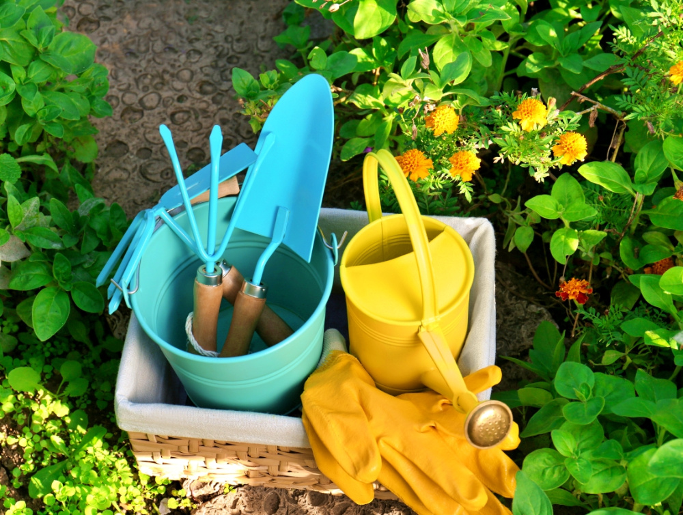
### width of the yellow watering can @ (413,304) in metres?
approximately 0.116 meters

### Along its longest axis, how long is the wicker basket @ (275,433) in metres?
approximately 0.364 meters

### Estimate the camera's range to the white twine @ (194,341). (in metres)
approximately 0.858 meters

